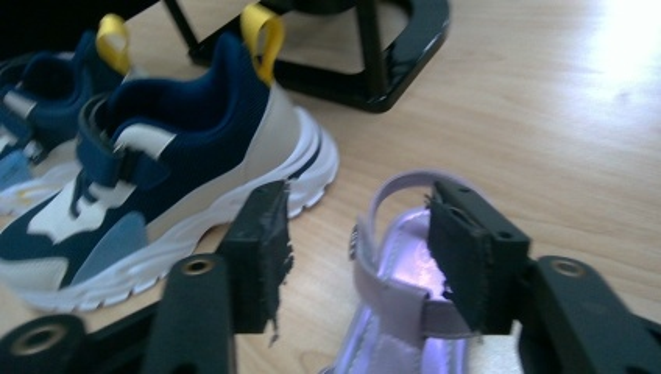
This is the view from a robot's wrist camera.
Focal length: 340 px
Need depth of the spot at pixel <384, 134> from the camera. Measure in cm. about 26 centimetres
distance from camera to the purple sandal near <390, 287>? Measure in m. about 0.11 metres
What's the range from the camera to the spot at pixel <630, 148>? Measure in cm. about 21 centimetres
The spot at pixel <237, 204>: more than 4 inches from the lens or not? yes
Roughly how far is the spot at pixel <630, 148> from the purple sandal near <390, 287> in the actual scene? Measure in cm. about 20 centimetres
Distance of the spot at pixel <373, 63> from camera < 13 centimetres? no
